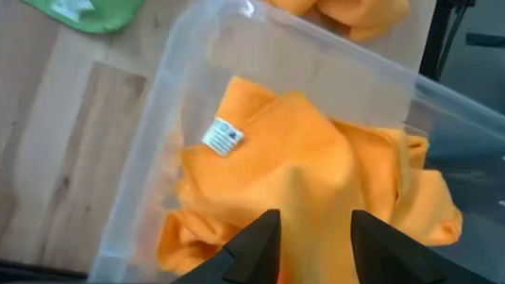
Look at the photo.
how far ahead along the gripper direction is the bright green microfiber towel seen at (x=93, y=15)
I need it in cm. About 18.6 centimeters along the axis.
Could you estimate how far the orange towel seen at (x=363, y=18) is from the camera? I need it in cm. That's 27.9 centimeters.
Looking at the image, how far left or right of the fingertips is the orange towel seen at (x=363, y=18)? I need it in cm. 5.5 centimeters to the right, more or less.
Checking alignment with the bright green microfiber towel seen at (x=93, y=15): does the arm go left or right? Pretty sure it's left.
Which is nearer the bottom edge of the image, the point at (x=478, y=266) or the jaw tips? The point at (x=478, y=266) is nearer the bottom of the image than the jaw tips.
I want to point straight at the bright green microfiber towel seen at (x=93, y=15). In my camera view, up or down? I'd say up.
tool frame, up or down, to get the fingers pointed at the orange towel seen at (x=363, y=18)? Move up.
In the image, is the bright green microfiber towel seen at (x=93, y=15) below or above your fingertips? The bright green microfiber towel seen at (x=93, y=15) appears above the fingertips in the image.
